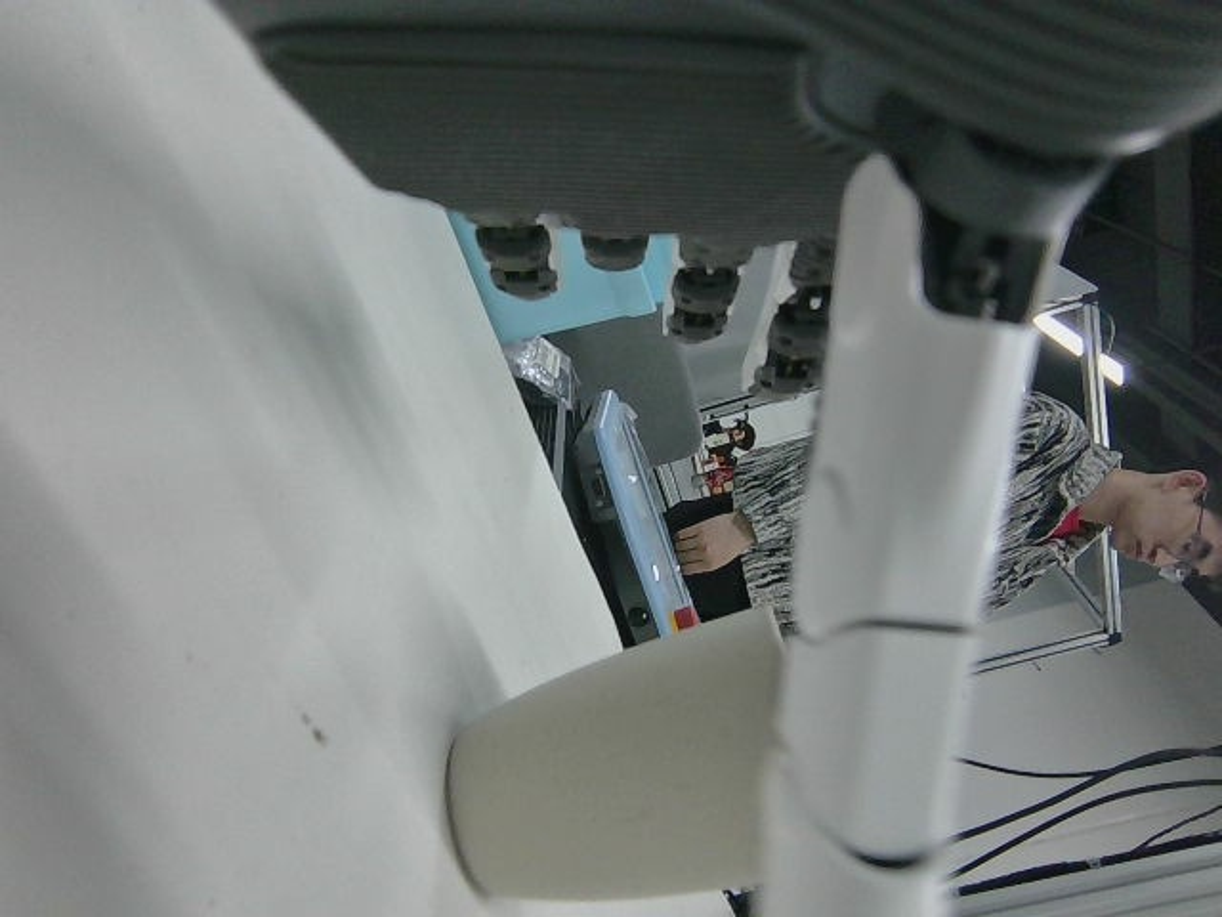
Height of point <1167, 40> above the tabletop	0.155 meters
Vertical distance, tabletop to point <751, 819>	0.087 meters
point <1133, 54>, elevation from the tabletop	0.153 meters
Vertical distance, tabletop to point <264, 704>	0.000 meters
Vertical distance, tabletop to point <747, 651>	0.097 meters
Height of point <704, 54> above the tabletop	0.119 meters
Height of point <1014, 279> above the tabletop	0.143 meters
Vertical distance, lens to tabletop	0.112 meters
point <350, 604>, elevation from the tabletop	0.000 meters
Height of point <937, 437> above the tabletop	0.137 meters
